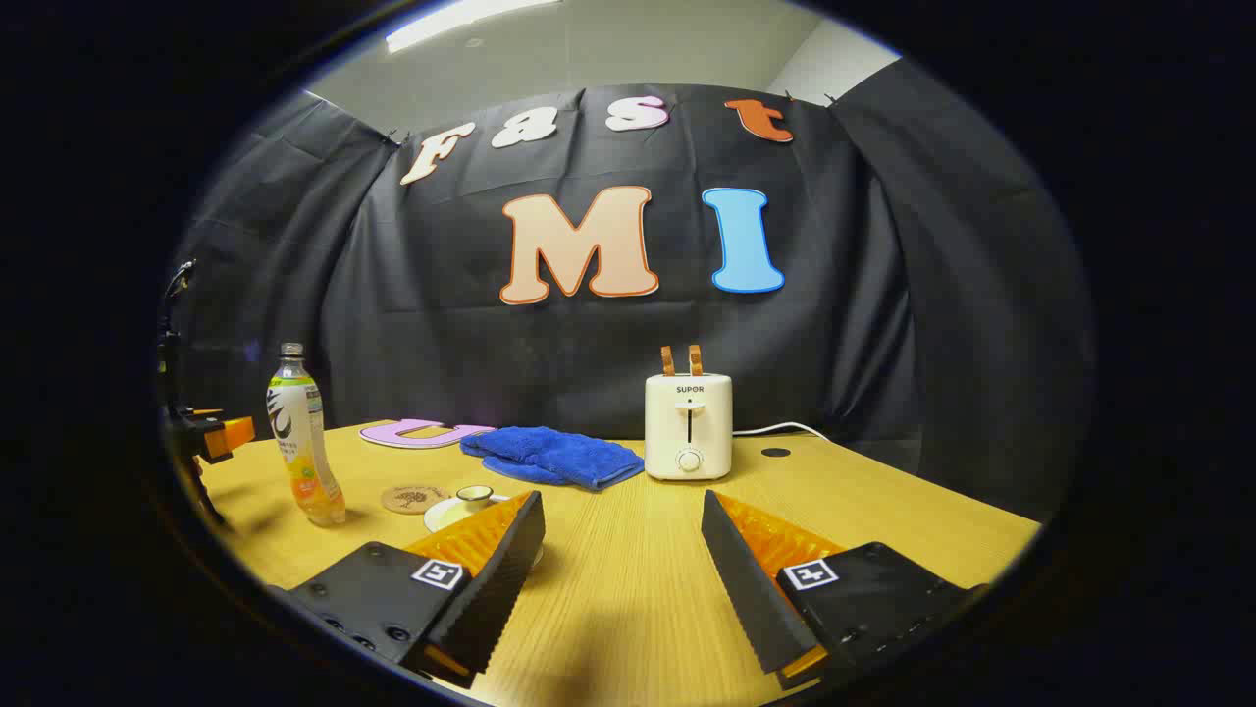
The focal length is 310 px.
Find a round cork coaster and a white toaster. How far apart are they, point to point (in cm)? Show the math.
Round cork coaster: pixel (407, 499), depth ~ 28.1 cm
White toaster: pixel (687, 399), depth ~ 41.4 cm
Difference in the image plane ~ 37.9 cm
Depth difference = 41.4 - 28.1 = 13.3 cm
Distance = sqrt(difference in the image plane**2 + depth difference**2) = sqrt(37.9**2 + 13.3**2) = 40.2 cm
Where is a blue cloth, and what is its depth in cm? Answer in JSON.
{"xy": [538, 455], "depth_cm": 48.5}
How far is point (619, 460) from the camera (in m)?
0.476
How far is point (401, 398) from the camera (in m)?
0.806
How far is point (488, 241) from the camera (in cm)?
74.4
